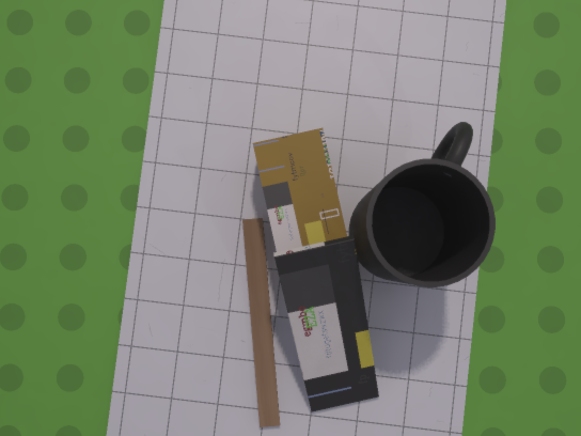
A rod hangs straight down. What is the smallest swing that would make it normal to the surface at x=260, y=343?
0°
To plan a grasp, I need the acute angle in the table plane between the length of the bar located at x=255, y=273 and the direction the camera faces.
1°
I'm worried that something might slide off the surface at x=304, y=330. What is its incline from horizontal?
34°
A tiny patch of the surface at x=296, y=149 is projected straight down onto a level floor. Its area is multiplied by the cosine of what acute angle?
0°
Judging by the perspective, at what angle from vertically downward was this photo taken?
4°
